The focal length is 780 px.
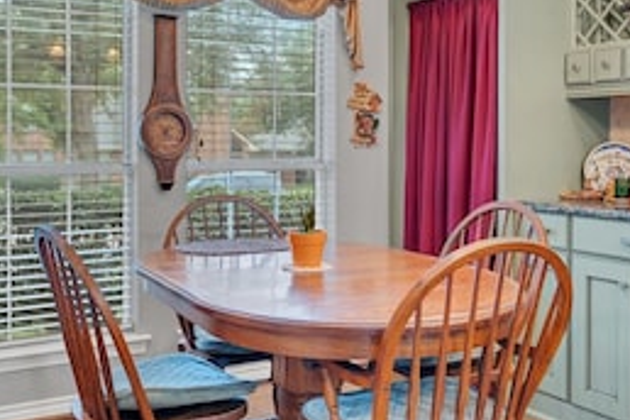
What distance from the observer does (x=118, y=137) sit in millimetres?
3624

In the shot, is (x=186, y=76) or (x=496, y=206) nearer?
(x=496, y=206)

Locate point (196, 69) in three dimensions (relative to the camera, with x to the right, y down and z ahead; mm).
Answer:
(-575, -688, 3765)

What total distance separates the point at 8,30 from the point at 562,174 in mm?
2587

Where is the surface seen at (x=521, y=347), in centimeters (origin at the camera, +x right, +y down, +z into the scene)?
(49, 32, 188)

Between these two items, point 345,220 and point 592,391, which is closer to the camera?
point 592,391

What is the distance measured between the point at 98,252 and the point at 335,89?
1.48 m

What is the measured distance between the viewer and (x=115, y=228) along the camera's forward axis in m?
3.67

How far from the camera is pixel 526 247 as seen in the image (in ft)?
5.70

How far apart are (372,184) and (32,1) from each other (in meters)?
1.96

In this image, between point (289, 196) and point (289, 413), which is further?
point (289, 196)

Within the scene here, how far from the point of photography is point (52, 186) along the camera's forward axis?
352 cm

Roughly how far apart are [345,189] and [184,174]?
920 mm

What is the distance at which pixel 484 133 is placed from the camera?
3651 mm

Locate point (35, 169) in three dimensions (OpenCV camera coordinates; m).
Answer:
(-1.24, -0.18, 3.45)

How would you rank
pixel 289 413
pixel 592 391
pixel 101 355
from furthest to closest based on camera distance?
pixel 592 391 > pixel 289 413 > pixel 101 355

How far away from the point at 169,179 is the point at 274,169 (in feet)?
1.98

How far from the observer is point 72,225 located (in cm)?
358

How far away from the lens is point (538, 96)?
11.7 ft

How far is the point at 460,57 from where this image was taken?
3793 millimetres

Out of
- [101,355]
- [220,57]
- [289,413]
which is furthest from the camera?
[220,57]

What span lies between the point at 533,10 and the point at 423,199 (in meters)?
1.10

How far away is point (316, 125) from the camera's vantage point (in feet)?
13.7
